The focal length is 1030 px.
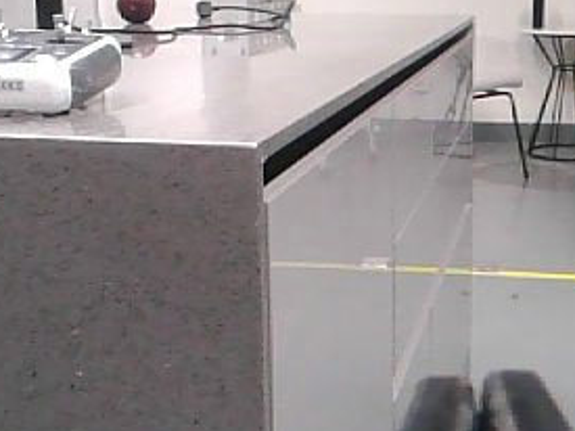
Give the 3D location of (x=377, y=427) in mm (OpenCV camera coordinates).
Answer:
(119, 279, 1366)

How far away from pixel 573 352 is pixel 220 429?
7.714ft

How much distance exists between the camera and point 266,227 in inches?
32.10

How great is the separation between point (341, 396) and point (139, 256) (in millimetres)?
378

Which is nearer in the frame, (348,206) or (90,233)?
(90,233)

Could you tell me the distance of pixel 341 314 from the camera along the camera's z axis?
3.619ft

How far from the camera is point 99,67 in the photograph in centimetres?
96.3

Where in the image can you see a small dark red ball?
(136,1)

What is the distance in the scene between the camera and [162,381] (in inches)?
33.27

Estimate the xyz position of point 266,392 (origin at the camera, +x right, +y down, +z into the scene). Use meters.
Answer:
(-0.016, 0.141, 0.839)

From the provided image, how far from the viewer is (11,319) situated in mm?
862

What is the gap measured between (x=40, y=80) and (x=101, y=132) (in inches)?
4.05

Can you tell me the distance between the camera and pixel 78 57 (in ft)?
3.093

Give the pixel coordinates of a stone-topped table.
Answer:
[189,114]

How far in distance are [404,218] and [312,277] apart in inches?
23.25

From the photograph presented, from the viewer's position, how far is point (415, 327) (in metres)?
1.687

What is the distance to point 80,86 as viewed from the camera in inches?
36.77
